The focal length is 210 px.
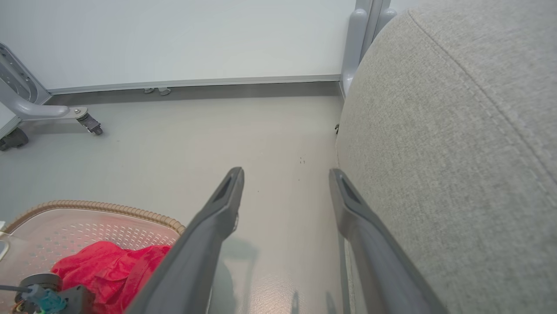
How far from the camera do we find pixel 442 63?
0.480 ft

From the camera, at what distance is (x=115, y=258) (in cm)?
31.1

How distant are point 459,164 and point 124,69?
2.522 ft

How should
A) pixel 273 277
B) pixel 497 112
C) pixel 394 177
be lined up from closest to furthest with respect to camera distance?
pixel 497 112
pixel 394 177
pixel 273 277

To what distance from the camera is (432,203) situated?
0.116 m

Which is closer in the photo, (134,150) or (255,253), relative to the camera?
(255,253)

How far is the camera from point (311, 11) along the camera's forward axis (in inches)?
18.91

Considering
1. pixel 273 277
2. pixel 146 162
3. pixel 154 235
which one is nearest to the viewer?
pixel 154 235

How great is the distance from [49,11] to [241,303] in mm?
783

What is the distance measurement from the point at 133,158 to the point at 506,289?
656mm

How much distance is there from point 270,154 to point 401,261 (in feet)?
1.508

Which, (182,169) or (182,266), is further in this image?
(182,169)

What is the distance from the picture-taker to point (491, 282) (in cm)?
8.3

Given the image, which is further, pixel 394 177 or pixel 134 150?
pixel 134 150

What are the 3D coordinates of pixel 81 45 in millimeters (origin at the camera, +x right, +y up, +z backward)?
(-527, 299, -541)

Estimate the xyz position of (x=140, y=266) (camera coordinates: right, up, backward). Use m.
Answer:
(-0.187, -0.148, -0.284)

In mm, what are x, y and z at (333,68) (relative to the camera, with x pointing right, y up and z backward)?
(152, 244, -582)

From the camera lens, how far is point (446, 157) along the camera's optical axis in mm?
118

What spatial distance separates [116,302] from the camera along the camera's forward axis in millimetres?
280

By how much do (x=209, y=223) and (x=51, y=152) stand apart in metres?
0.802

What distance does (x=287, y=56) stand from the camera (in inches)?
22.06

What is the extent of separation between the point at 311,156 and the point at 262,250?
23.4cm

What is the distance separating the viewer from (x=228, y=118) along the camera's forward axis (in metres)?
0.612
